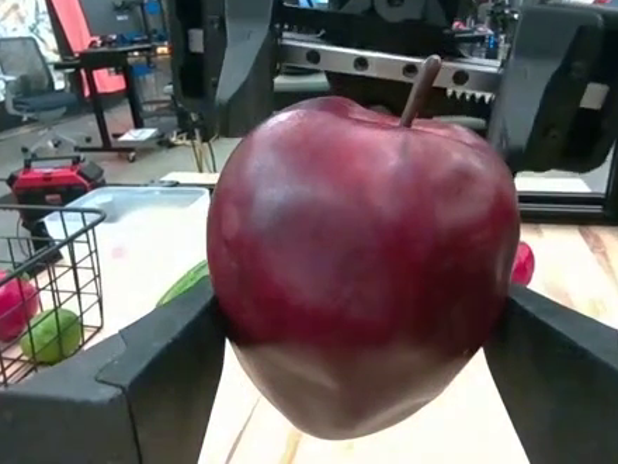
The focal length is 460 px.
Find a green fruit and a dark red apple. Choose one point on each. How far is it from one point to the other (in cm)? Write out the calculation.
Green fruit: pixel (51, 342), depth: about 40.3 cm
Dark red apple: pixel (363, 238), depth: about 7.6 cm
Offset in the image plane: about 26.5 cm
Depth offset = 40.3 - 7.6 = 32.7 cm
Total distance = sqrt(offset in the image plane^2 + depth offset^2) = sqrt(26.5^2 + 32.7^2) = 42.1 cm
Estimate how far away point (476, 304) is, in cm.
8.3
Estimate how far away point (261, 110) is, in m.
0.160
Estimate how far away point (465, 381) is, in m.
0.365
